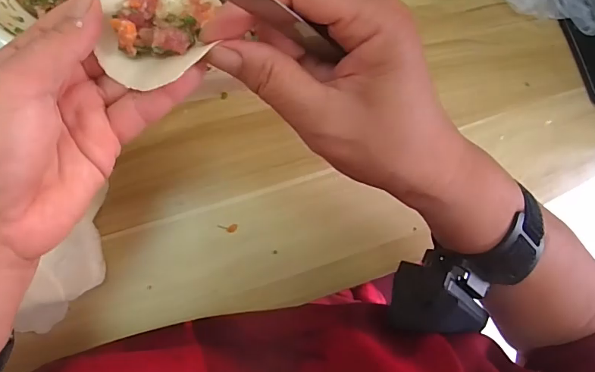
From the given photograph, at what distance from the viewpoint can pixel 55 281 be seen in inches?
11.24

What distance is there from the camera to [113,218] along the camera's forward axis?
317 millimetres

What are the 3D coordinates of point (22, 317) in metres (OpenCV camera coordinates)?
(-0.196, 0.098, 0.287)

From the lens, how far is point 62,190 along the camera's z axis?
178mm

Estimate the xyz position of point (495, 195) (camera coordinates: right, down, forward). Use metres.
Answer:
(0.101, 0.004, 0.221)

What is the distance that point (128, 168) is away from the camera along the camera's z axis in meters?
0.320

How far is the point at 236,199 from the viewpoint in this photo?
0.342m

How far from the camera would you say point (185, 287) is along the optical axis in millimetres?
325

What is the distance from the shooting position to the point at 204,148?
33.9 centimetres

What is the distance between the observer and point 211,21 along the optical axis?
192 millimetres

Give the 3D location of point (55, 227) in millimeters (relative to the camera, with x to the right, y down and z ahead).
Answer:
(-101, 17, 176)

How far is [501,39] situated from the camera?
16.43 inches
